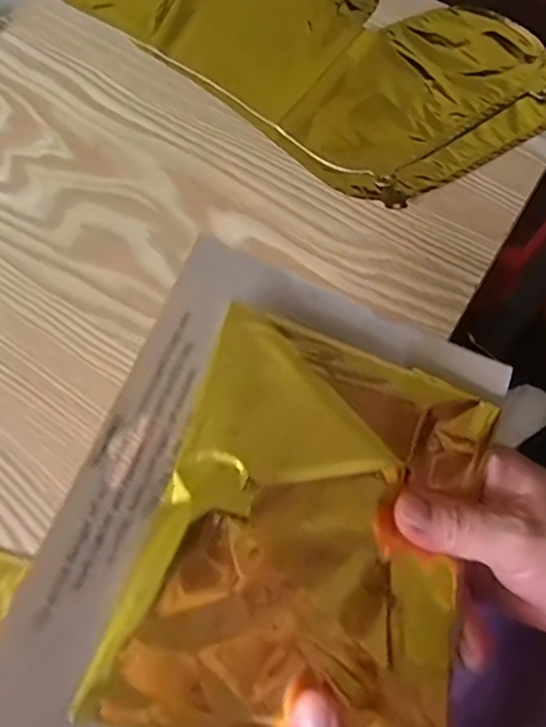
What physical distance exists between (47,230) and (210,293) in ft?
0.61

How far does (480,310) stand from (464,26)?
1.165 feet

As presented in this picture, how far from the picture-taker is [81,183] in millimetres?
416

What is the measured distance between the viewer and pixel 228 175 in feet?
1.35

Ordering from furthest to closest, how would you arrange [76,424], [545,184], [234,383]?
1. [545,184]
2. [76,424]
3. [234,383]

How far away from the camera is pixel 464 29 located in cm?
43.8

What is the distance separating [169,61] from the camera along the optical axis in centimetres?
44.9

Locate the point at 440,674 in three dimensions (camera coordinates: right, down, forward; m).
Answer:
(0.068, 0.119, 0.267)

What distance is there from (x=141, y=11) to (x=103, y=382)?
0.32 m

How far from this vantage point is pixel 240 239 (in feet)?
1.29

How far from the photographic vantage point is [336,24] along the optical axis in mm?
457

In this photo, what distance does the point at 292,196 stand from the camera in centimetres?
40.4

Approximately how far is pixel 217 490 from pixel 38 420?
0.16 metres

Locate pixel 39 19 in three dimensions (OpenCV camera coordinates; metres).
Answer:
(-0.186, -0.275, 0.469)

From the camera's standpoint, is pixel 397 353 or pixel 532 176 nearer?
pixel 397 353

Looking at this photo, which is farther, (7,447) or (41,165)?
(41,165)

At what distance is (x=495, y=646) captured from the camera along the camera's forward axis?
320 millimetres

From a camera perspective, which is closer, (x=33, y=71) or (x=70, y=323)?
(x=70, y=323)

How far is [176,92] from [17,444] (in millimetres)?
260

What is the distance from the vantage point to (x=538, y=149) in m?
0.41

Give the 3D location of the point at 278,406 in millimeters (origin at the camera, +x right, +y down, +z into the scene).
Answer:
(4, 15, 255)

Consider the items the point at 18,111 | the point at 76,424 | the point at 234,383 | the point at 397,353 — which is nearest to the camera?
the point at 234,383

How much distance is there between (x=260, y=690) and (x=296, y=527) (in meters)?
0.05
